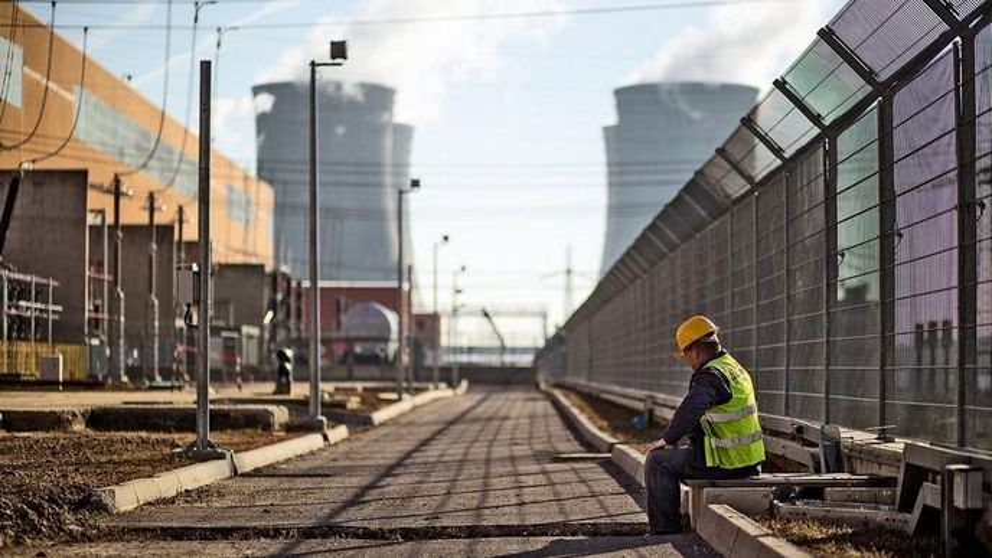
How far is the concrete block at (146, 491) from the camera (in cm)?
1344.9
